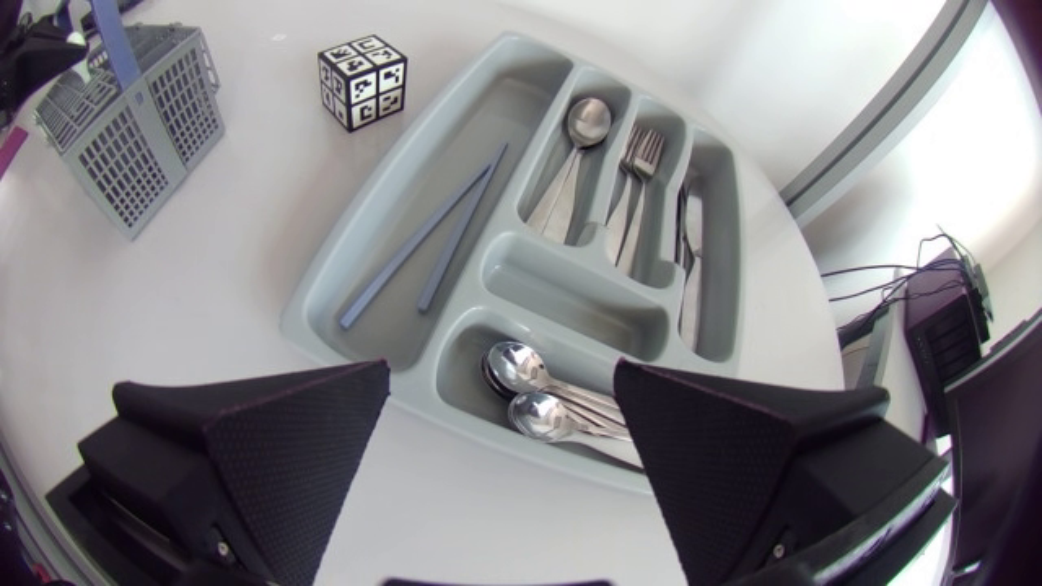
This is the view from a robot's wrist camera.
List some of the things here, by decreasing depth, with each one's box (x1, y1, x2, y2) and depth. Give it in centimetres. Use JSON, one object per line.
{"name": "silver fork", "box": [617, 129, 664, 275], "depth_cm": 35.5}
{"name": "silver spoon", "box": [526, 98, 612, 243], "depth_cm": 33.8}
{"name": "silver knife", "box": [681, 192, 703, 350], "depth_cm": 33.3}
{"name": "silver fork", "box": [606, 127, 646, 264], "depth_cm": 30.4}
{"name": "black and white cube", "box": [319, 36, 407, 132], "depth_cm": 25.4}
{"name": "gray cutlery tray", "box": [282, 34, 742, 492], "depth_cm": 24.3}
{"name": "blue chopstick", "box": [417, 143, 508, 314], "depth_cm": 23.2}
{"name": "blue chopstick", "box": [339, 166, 490, 329], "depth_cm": 21.6}
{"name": "silver spoon", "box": [485, 342, 625, 426], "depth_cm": 21.3}
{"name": "silver spoon", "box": [508, 392, 643, 469], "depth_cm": 20.7}

